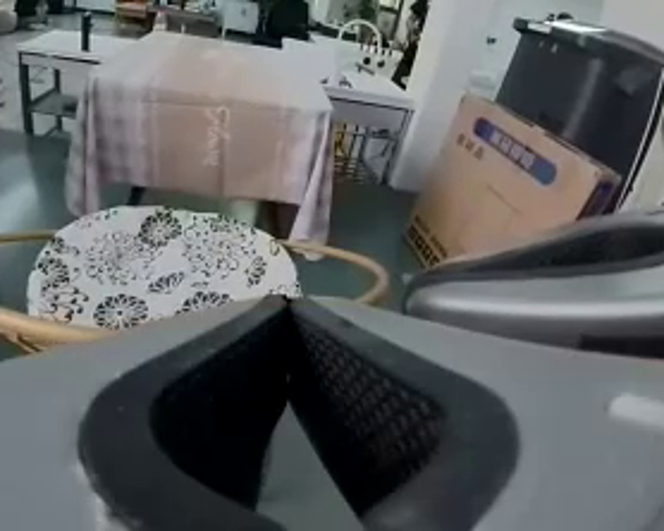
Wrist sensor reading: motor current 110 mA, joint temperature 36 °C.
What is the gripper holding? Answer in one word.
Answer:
Nothing
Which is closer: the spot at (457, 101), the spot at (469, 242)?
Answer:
the spot at (469, 242)
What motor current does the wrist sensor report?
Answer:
The wrist sensor reports a motor current of 110 mA.
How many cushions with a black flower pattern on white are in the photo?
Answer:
There is one cushion with that pattern.
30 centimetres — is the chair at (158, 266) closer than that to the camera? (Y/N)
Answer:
N
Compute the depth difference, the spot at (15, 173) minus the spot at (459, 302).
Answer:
112 centimetres
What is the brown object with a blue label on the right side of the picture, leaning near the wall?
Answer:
A cardboard box
